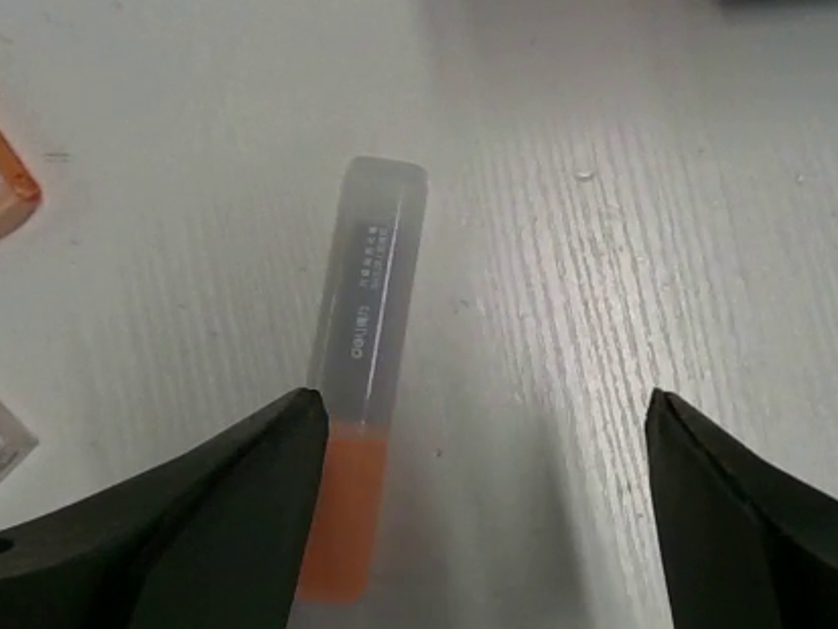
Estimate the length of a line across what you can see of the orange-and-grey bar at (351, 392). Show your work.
Physical size ≈ 12.1 cm
Opposite edges: (321, 601), (386, 162)
Size in pixels = √((386 − 321)² + (601 − 162)²) = 444 px
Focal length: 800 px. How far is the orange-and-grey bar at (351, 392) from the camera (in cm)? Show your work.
Depth = focal length × physical size ÷ size in pixels = 800 × 12.1 ÷ 444 = 21.8 cm
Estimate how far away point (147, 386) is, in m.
0.220
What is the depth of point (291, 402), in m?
0.137
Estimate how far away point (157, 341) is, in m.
0.222
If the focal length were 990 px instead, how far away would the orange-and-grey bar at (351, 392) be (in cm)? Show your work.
Depth = focal length × physical size ÷ size in pixels = 990 × 12.1 ÷ 444 = 27.0 cm
